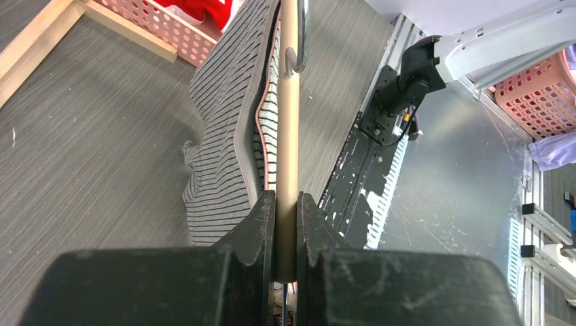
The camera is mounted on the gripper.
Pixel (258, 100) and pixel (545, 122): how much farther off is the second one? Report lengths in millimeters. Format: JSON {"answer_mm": 610}
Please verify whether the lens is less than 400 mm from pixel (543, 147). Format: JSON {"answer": false}
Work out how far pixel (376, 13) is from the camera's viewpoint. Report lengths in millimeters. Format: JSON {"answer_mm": 718}
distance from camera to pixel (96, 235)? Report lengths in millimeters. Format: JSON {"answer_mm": 337}
